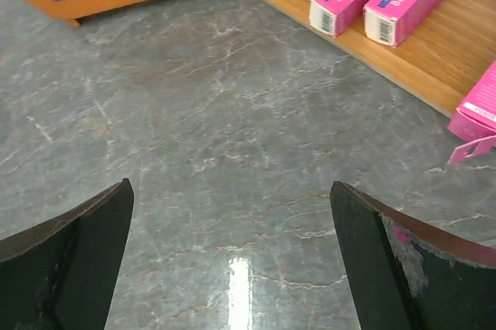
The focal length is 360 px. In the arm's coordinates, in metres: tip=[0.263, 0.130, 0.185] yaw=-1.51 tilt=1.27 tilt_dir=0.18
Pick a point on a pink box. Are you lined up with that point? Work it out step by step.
Pink box: at (495, 100)
Where the gripper would land if lowered straight down: (307, 236)
Error right in the picture ~ 0.143 m
Error up in the picture ~ 0.073 m
Picture right, in the arm's axes = (cos(yaw), sin(yaw)) = (cos(-1.51), sin(-1.51)) = (0.061, -0.998)
Picture up, in the arm's axes = (-sin(yaw), cos(yaw)) = (0.998, 0.061)
Move = error right * picture right + error up * picture up = 0.143 * (0.061, -0.998) + 0.073 * (0.998, 0.061) = (0.082, -0.138) m
Target = tip + move = (0.263, 0.130) + (0.082, -0.138) = (0.345, -0.008) m
Length of the move = sqrt(0.082**2 + (-0.138)**2) = 0.161 m
Lined up (within 0.02 m)? 0.161 >= 0.02, so no
